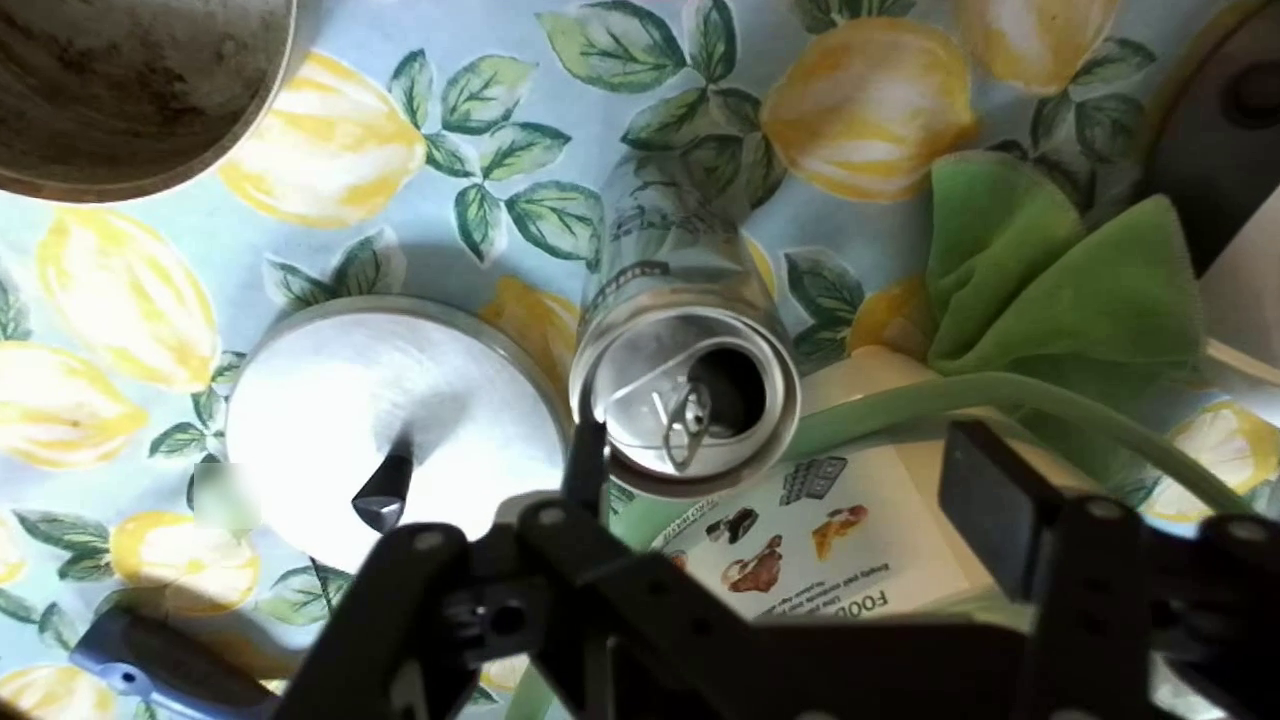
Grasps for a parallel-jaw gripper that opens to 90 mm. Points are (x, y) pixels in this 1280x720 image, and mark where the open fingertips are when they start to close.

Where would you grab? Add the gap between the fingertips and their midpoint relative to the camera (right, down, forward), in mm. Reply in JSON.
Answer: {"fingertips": [[378, 440], [412, 505]], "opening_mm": 36, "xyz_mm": [-110, 48, 325]}

